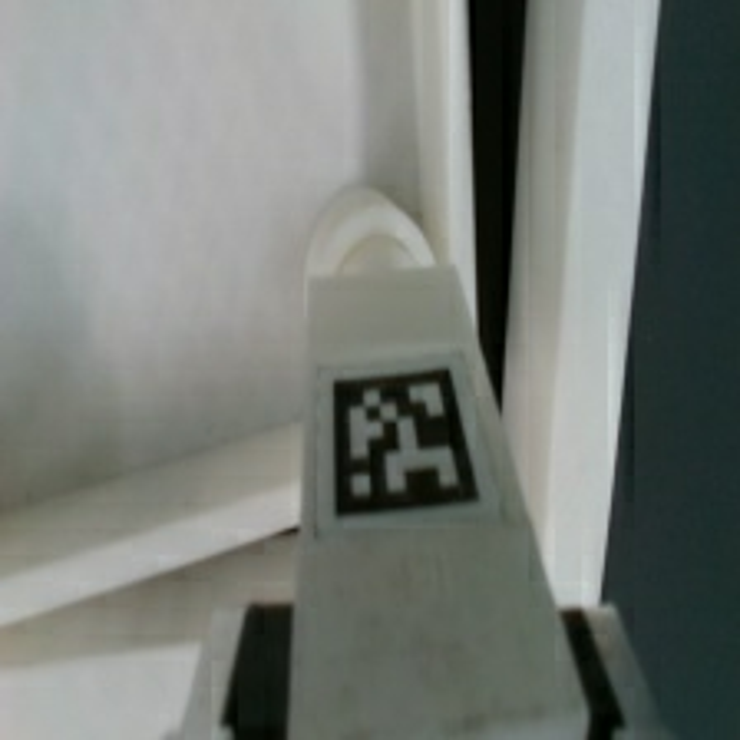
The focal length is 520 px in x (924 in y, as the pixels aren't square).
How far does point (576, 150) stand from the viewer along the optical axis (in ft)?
0.435

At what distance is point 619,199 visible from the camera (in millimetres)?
137

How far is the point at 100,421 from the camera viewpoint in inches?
5.66

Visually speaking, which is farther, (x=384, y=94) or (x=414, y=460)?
(x=384, y=94)

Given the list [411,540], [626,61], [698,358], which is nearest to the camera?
[411,540]

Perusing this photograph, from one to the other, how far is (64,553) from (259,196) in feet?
0.224

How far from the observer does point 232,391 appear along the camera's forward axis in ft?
0.490

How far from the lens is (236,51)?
0.136 m

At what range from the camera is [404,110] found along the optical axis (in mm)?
147

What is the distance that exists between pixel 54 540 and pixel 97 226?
4.5 cm

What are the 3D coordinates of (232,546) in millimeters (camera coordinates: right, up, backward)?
(-39, -28, -144)

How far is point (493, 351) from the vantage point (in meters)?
0.164

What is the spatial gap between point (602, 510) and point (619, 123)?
61mm

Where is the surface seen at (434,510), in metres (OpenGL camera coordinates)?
(0.008, -0.011, -0.069)

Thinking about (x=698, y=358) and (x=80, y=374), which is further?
(x=698, y=358)

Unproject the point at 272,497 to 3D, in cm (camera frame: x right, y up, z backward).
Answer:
(-2.6, -1.9, -13.0)

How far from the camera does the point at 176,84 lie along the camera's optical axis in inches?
5.29

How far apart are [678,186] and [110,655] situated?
0.185m

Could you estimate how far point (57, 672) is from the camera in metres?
0.127

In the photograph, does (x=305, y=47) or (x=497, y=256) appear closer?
(x=305, y=47)

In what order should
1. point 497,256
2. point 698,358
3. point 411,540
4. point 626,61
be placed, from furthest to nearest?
point 698,358 → point 497,256 → point 626,61 → point 411,540

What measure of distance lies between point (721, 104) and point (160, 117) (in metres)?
0.171

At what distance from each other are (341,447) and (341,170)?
0.260ft
